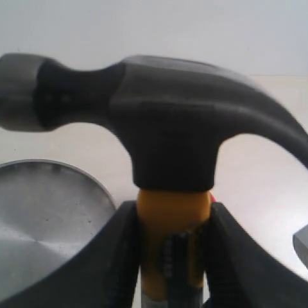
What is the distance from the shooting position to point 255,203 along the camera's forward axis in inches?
21.80

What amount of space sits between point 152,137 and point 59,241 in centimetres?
34.6

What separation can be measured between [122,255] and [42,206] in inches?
13.89

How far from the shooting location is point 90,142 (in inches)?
19.64

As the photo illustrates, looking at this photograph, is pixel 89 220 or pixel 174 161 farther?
pixel 89 220

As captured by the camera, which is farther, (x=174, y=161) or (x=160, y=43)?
(x=160, y=43)

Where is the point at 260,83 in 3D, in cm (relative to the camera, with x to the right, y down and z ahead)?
(27.7, -18.5, 80.6)

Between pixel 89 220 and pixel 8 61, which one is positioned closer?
pixel 8 61

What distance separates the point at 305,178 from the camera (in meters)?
0.647

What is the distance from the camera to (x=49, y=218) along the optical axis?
0.405 meters

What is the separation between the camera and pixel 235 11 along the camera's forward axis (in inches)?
22.60

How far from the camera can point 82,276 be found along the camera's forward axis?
7.1 centimetres

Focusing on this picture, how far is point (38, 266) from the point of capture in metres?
0.371

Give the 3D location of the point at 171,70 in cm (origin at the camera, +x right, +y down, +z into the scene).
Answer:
(0.5, -2.3, 8.7)

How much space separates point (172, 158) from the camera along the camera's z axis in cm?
9.1

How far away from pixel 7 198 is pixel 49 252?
8.2cm

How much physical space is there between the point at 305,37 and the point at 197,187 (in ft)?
2.551

